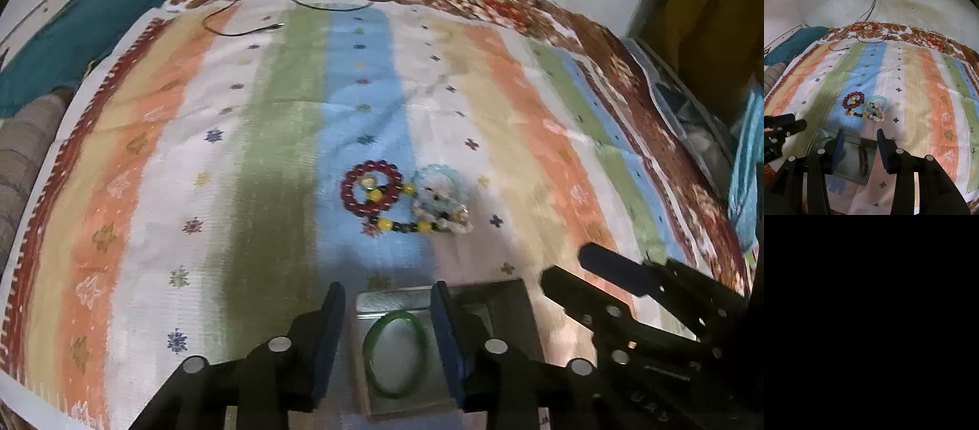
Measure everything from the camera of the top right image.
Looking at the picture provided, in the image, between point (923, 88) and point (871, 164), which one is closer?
point (871, 164)

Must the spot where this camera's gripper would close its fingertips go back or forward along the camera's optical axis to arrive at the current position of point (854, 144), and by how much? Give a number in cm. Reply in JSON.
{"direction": "forward", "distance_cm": 11.2}

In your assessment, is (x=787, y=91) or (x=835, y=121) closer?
(x=835, y=121)

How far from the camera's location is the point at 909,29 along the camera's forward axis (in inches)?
24.49

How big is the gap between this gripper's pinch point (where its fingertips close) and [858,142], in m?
0.110

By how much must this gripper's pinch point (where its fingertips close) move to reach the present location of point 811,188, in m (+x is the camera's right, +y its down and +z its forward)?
(-0.023, 0.011, -0.091)

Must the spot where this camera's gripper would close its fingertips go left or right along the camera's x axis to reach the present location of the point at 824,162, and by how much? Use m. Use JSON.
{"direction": "left", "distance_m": 0.024}

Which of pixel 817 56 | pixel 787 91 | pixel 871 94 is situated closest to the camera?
pixel 871 94

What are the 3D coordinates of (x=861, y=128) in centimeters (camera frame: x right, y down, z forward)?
(-2.6, 5.7, 27.1)

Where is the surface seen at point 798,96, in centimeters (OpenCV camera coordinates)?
(-29.6, -4.4, 33.9)

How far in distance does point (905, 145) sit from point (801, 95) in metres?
0.410

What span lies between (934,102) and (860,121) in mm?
259

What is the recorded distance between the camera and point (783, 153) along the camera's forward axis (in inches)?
8.02

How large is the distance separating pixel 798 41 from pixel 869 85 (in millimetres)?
772

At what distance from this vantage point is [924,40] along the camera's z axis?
1.909ft

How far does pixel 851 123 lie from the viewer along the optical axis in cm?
27.9

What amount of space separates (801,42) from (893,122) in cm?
89.3

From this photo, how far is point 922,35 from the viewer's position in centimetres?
59.8

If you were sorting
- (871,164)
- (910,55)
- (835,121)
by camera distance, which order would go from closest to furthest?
(871,164) < (835,121) < (910,55)

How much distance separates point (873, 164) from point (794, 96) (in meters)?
0.398

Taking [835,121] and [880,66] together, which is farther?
[880,66]

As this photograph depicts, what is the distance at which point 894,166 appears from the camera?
0.221 feet

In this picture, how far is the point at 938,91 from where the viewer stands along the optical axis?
13.15 inches

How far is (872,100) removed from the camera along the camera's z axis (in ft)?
1.045

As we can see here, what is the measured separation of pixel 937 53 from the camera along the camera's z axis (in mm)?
513

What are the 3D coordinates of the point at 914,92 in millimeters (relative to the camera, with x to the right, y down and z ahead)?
(152, -53, 331)

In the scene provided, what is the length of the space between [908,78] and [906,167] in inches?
14.30
